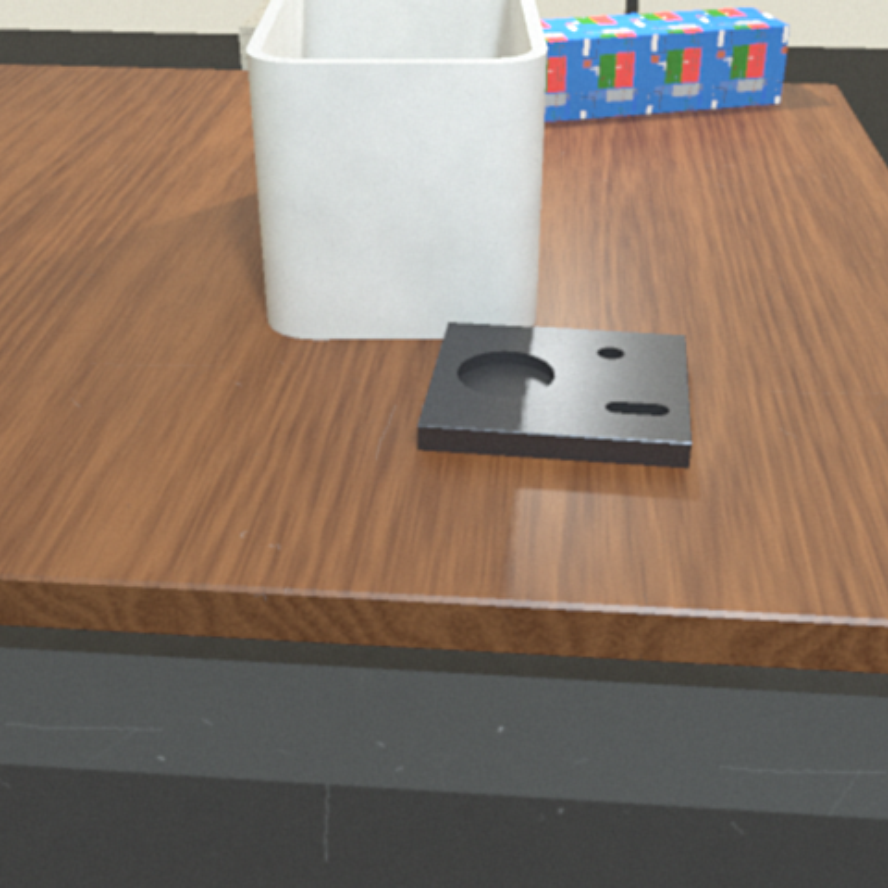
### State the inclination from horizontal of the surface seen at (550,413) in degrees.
0 degrees

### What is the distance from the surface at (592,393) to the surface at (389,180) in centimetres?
17 cm

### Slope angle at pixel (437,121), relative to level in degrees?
90 degrees

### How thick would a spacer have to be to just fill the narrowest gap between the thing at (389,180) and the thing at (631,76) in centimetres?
13 cm

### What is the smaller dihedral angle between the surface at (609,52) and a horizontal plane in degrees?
90 degrees

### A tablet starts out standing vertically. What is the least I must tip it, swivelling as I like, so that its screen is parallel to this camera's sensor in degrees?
31 degrees

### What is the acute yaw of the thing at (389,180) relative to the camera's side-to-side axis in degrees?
90 degrees

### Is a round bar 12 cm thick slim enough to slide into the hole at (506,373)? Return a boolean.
false

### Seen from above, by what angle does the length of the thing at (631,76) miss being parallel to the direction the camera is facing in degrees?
76 degrees

